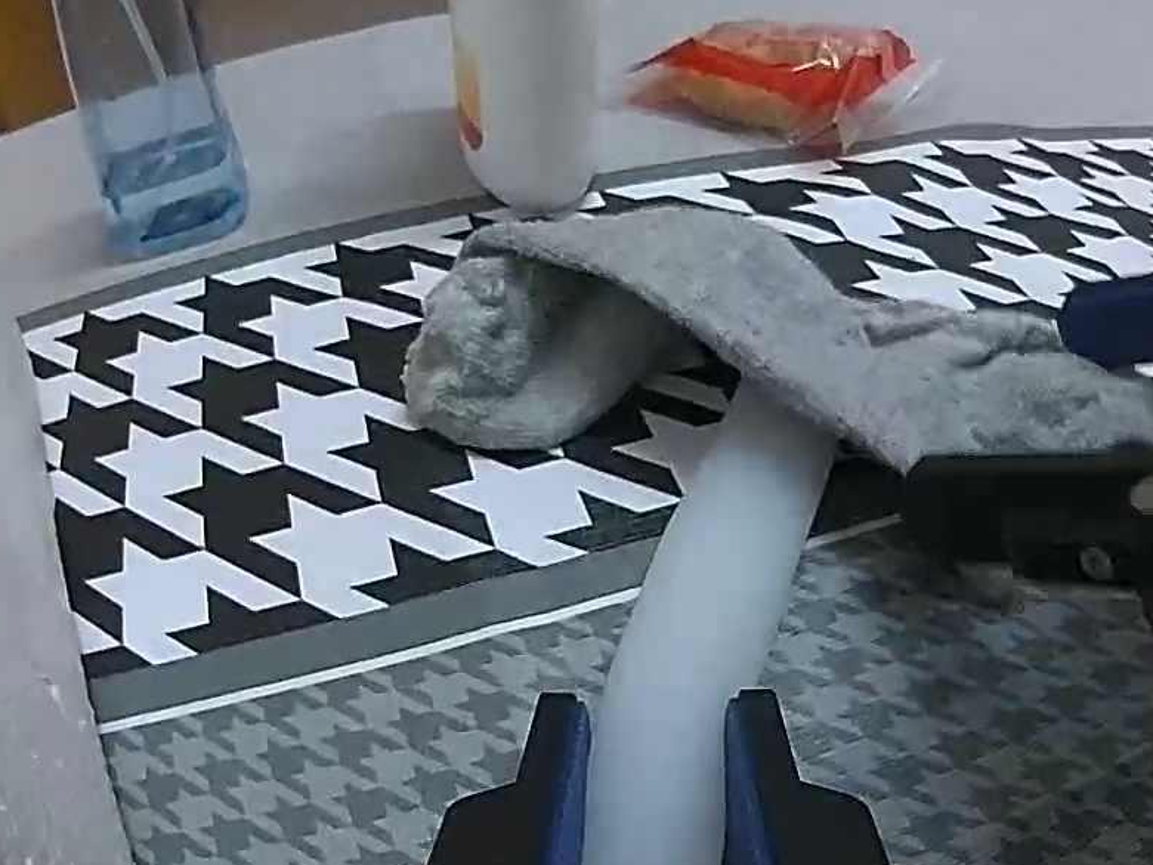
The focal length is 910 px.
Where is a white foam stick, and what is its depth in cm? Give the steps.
Pixel: (719, 581)
Edges: (620, 641), (759, 678)
Size in pixels = sqrt((759 - 620)^2 + (678 - 641)^2) = 144 px
Real size: about 2.2 cm
Distance from the camera = focal length * real size / size in pixels = 910 * 2.2 / 144 = 13.9 cm
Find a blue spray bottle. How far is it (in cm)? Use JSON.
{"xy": [142, 79], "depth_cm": 19.1}
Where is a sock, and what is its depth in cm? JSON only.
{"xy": [796, 330], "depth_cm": 16.5}
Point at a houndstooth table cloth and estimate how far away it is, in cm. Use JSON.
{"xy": [293, 475], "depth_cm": 17.1}
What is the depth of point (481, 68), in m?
0.202
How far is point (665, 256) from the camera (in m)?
0.163
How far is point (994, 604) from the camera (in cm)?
15.5
